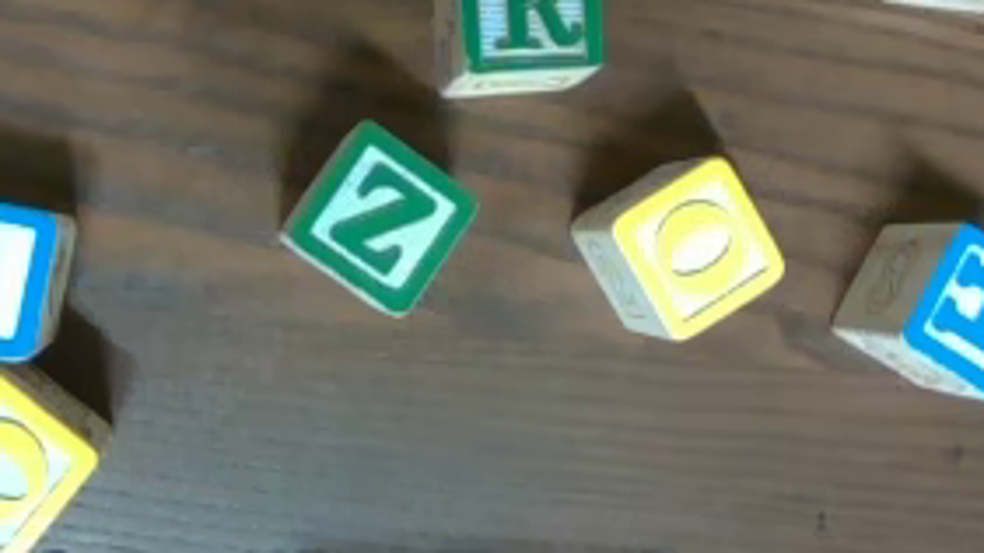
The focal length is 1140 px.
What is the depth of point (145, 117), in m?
0.26
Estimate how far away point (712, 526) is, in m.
0.27
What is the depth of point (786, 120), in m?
0.27
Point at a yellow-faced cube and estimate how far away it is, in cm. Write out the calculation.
Pixel: (674, 239)
Edges: (641, 184), (720, 320)
Size in the image = √((720 - 641)² + (320 - 184)²) = 157 px
Real size ≈ 3.3 cm
Distance = focal length · real size / size in the image = 1140 · 3.3 / 157 = 24.0 cm
